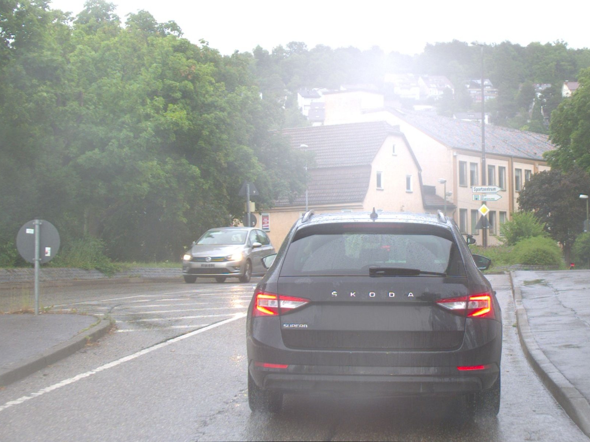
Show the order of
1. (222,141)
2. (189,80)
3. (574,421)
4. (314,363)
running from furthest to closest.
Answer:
(222,141) → (189,80) → (574,421) → (314,363)

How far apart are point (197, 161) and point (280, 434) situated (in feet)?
109

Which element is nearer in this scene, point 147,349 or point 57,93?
point 147,349

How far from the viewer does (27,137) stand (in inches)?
1201

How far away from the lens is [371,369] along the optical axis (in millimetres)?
7728

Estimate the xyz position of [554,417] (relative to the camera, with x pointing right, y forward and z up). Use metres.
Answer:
(1.86, 9.04, -1.40)

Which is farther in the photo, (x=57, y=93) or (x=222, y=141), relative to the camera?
(x=222, y=141)

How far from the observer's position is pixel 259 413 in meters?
7.76

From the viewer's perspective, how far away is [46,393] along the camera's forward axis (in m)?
10.1

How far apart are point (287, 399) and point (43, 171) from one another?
76.3 ft

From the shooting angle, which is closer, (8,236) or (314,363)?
(314,363)

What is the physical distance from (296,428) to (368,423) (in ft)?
1.57

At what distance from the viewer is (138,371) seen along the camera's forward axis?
11.5m

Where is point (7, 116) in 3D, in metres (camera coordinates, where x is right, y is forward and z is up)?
(-6.93, 30.46, 2.50)

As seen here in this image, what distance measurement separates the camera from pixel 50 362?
11641 mm

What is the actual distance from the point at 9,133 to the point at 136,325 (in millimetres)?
14676

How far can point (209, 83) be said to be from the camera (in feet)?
139

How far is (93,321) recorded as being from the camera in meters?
15.7

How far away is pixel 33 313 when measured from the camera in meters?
16.6

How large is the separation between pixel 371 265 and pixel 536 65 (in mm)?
9694

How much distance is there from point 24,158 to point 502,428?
2319cm

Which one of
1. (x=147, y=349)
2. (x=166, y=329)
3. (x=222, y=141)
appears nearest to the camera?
(x=147, y=349)

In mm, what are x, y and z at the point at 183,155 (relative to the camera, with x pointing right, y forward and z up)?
(-3794, 43049, 2228)
